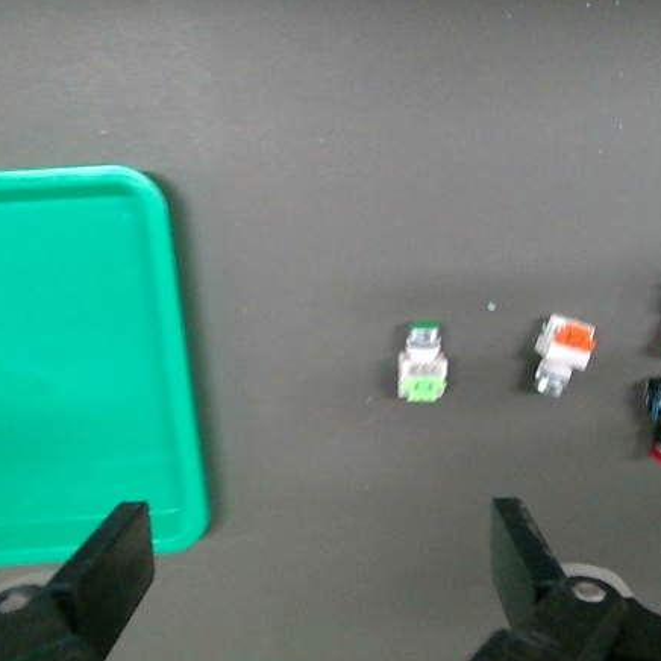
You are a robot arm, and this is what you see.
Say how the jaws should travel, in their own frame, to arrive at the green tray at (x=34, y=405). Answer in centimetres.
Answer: 27.2 cm left / 4.4 cm down / 33.6 cm forward
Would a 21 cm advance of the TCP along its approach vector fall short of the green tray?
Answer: yep
